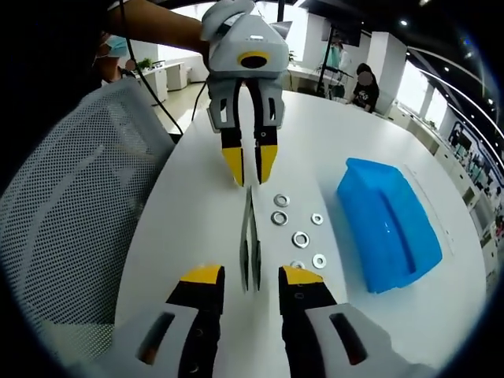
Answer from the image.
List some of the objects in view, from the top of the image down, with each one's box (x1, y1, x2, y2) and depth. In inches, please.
1. white cabinet: [165, 63, 187, 91], 109.6 in
2. white cabinet: [137, 68, 168, 105], 83.0 in
3. metal washer: [273, 194, 290, 208], 7.9 in
4. metal washer: [271, 210, 288, 226], 7.2 in
5. metal washer: [311, 213, 324, 225], 7.3 in
6. metal washer: [312, 254, 327, 269], 6.0 in

